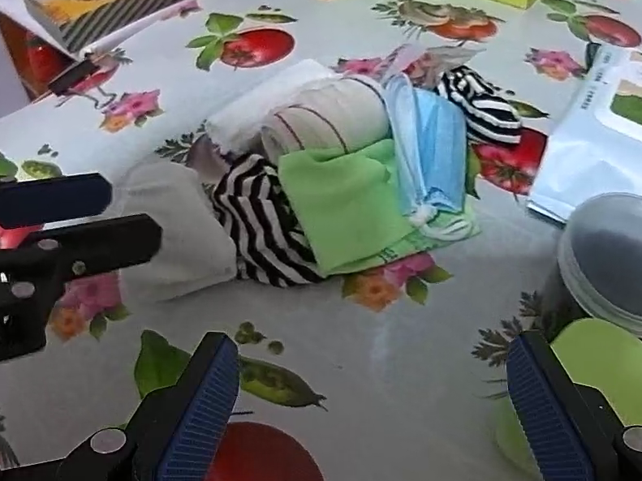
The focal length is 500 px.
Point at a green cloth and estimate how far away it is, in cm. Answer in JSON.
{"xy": [341, 195], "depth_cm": 25.7}
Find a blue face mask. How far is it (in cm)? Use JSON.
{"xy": [427, 125], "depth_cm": 28.3}
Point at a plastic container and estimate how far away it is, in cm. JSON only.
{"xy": [630, 264], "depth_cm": 19.2}
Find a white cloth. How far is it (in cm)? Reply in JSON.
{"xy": [233, 129], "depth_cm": 30.3}
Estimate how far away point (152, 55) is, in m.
0.41
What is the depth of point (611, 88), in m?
0.26
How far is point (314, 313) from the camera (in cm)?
23.9
